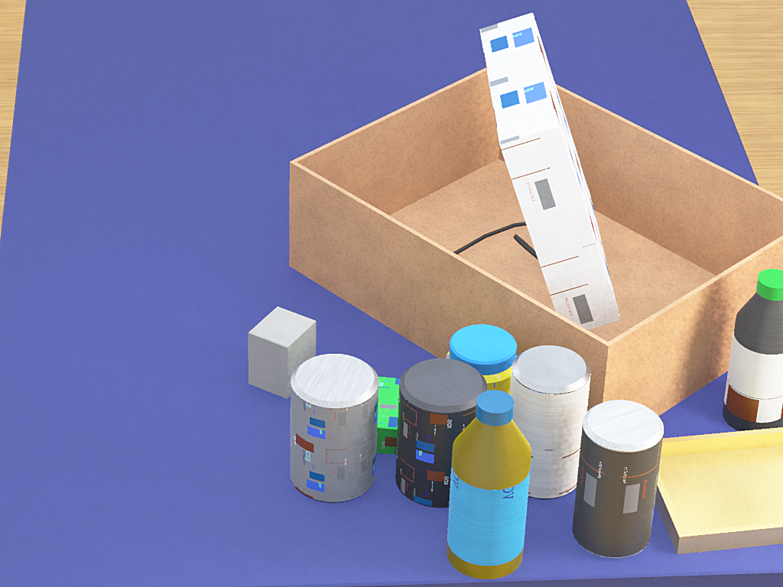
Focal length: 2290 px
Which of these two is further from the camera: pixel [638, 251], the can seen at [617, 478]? The more distant is pixel [638, 251].
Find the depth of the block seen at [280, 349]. Maybe 2.0 m.
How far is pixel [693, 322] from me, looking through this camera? Close to 2.0 m.
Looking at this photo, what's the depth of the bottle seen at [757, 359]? The camera is 2.0 m from the bottle seen at [757, 359].
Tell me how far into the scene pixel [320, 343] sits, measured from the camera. Pixel [320, 343] sits about 2.1 m away.
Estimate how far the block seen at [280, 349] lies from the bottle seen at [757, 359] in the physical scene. It comes to 0.4 m.
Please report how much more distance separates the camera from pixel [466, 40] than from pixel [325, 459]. by 0.7 m
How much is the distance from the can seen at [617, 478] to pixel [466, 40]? 0.9 m or so.
